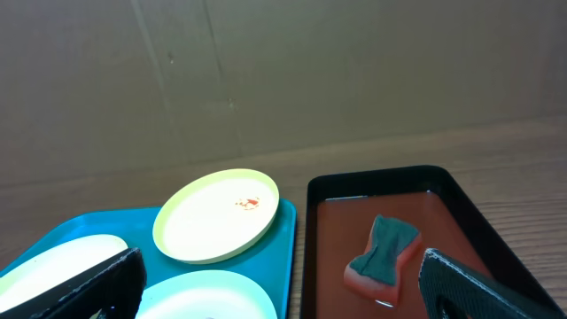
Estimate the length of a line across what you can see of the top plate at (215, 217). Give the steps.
True size ≈ 18.4 cm
Edges: (157, 246), (276, 187)
Size in the image = √((276 - 157)² + (246 - 187)²) = 133 px
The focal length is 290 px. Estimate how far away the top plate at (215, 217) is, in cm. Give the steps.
Distance from the camera = focal length · true size / size in the image = 290 · 18.4 / 133 = 40.1 cm
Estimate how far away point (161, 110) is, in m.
0.637
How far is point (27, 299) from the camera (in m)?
0.360
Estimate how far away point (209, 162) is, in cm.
66.6
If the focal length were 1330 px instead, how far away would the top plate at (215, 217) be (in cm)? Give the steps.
Distance from the camera = focal length · true size / size in the image = 1330 · 18.4 / 133 = 184.0 cm
